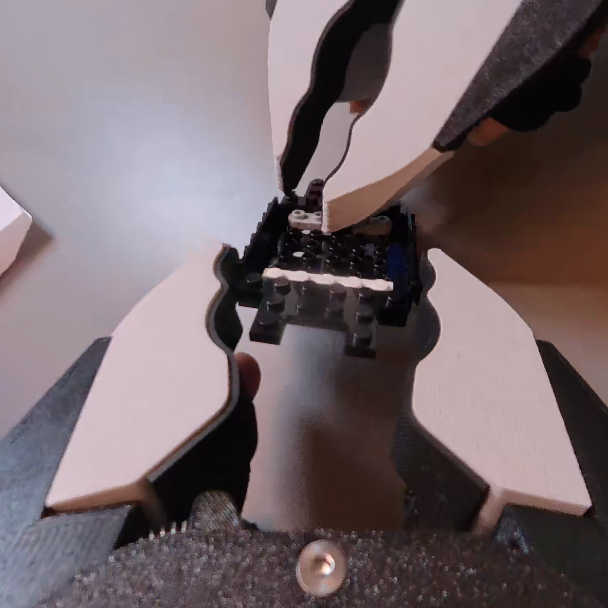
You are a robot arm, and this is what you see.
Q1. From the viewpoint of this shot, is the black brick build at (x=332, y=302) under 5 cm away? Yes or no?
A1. No

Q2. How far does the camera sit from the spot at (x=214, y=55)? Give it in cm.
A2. 22.4 cm

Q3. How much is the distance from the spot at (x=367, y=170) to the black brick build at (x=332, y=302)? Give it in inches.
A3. 1.6 in

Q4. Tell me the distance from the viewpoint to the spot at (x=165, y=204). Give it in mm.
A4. 202 mm

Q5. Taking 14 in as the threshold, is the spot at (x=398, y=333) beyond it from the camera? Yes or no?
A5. No

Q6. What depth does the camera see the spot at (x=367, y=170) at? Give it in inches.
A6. 4.8 in

